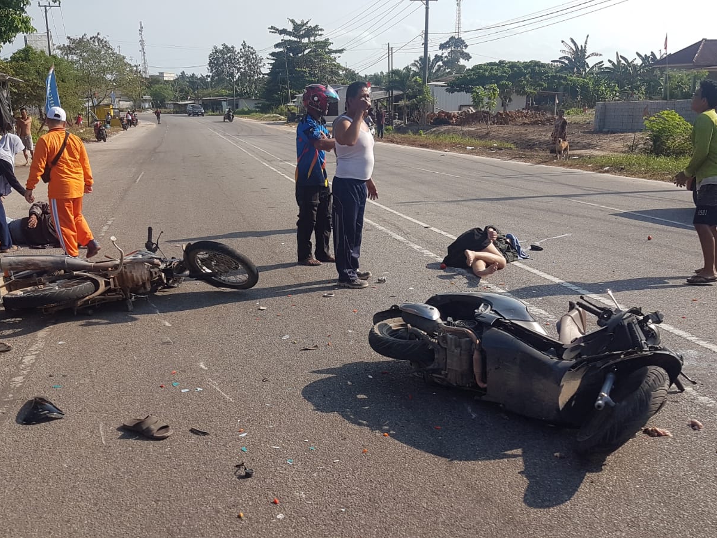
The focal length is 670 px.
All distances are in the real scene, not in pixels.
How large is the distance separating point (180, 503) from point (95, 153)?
94.1ft

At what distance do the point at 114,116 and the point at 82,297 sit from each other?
5935 centimetres

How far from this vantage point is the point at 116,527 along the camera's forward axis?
9.40 ft

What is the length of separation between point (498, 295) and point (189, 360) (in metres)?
2.24

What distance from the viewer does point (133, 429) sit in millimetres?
3723

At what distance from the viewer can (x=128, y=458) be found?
344 centimetres

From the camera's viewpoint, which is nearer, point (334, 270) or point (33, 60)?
point (334, 270)

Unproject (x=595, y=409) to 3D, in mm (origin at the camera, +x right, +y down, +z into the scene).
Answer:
(1193, 707, 3410)

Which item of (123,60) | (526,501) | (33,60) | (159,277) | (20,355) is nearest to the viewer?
(526,501)

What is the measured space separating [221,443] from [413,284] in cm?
359

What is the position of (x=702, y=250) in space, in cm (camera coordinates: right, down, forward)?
(385, -20, 763)

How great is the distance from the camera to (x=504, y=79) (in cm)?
6046

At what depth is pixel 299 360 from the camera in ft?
15.8

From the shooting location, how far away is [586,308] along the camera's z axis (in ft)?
13.6

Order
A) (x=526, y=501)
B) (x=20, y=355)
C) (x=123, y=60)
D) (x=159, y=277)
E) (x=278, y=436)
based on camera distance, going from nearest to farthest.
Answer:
(x=526, y=501)
(x=278, y=436)
(x=20, y=355)
(x=159, y=277)
(x=123, y=60)

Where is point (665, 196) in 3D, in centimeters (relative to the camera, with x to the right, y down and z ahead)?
(640, -151, 1416)

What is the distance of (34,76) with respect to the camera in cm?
3393

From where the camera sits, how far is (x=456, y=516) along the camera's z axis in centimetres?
299

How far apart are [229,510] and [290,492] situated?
1.00 ft

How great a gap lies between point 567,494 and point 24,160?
22478 mm

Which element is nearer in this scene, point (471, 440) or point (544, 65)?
point (471, 440)

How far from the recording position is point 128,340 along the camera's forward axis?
5229 mm

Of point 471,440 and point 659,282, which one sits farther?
point 659,282
